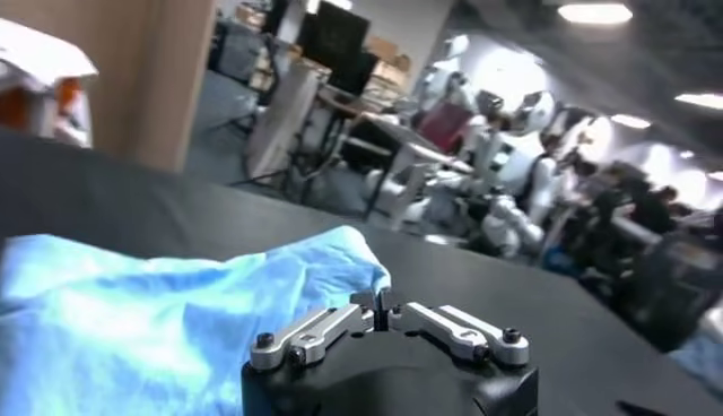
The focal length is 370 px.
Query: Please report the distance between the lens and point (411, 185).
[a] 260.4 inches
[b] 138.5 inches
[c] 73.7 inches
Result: c
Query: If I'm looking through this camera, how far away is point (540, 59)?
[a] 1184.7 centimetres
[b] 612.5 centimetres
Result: b
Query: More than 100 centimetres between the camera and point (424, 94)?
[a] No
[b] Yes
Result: b
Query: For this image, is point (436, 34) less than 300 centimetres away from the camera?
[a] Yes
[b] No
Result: b
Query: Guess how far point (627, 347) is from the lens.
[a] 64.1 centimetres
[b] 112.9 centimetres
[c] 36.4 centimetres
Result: a
